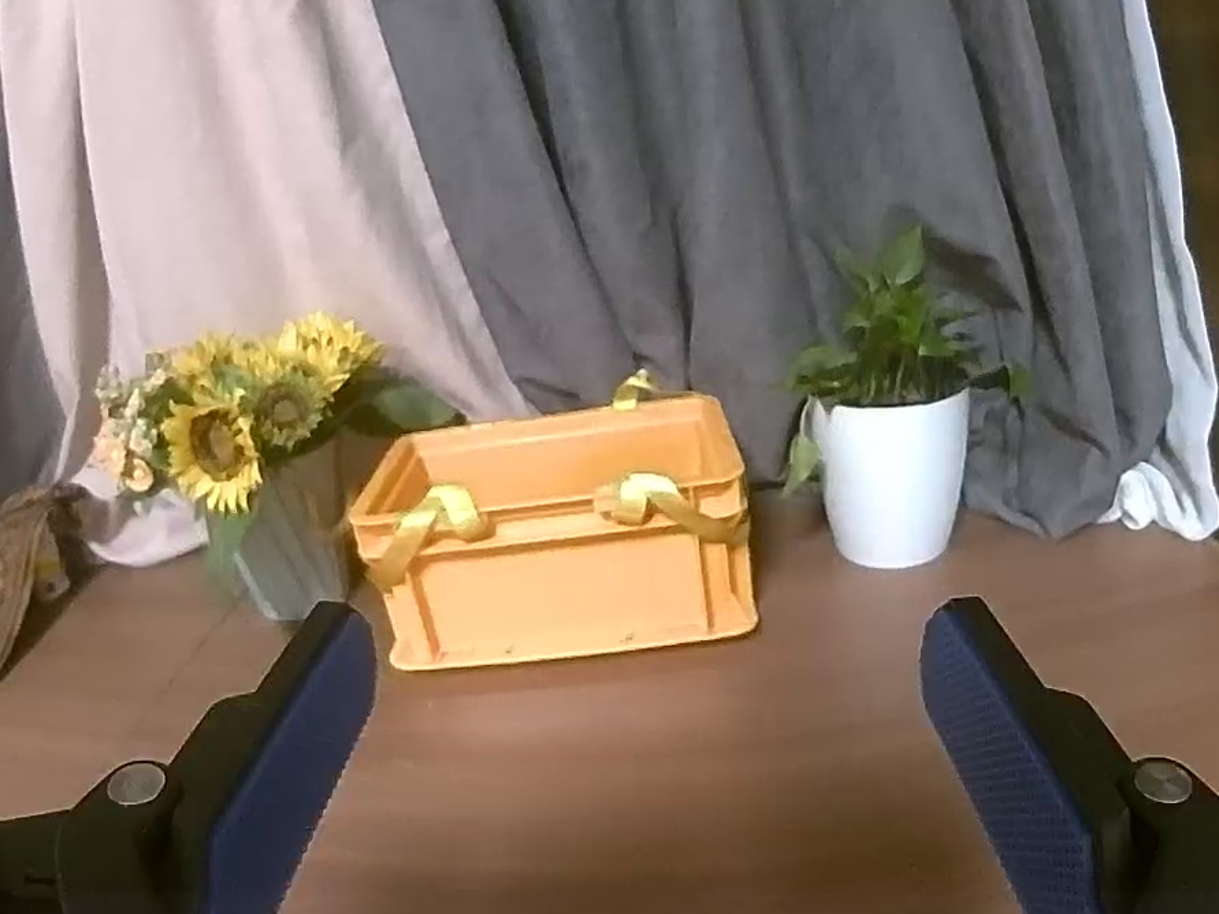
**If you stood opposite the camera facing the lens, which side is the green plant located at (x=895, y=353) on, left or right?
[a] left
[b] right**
a

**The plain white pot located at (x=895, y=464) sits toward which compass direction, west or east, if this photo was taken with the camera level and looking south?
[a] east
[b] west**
b

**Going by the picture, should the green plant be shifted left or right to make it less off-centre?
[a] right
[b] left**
b

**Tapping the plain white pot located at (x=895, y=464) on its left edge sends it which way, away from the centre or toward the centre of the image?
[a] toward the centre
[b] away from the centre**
b

